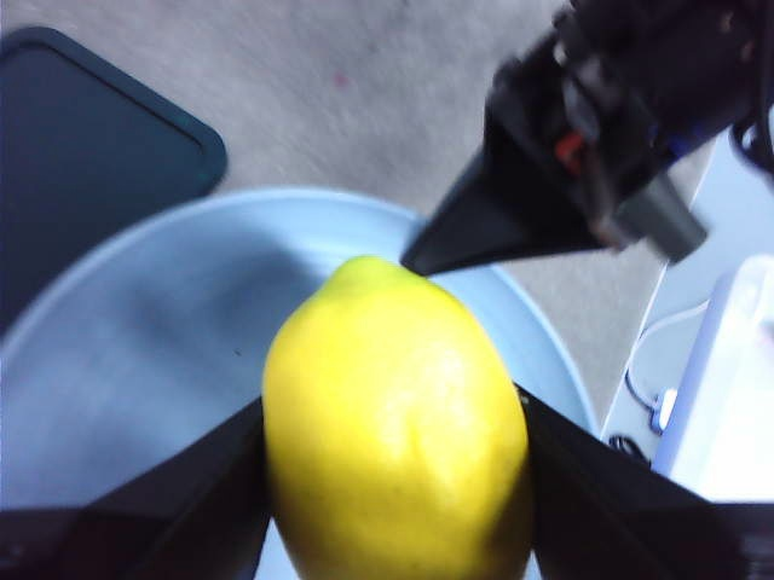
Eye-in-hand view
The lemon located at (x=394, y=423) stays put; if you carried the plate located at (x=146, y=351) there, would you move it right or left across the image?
right
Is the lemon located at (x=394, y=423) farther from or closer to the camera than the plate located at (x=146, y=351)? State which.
closer
